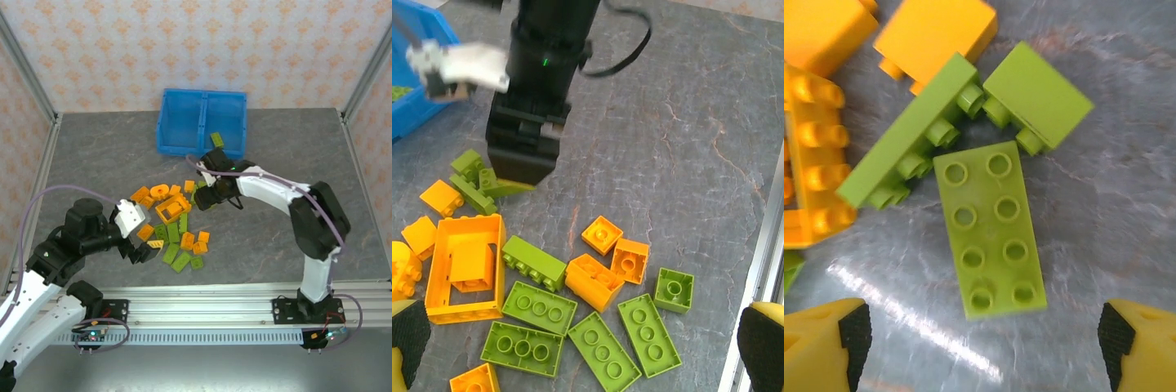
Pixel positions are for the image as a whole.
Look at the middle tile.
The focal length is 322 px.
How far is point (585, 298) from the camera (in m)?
0.29
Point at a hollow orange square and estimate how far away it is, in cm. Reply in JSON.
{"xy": [436, 274], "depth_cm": 30.2}
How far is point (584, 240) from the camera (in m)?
0.34
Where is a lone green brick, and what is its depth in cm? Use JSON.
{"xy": [394, 91], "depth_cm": 47.1}
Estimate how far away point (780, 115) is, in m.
0.45
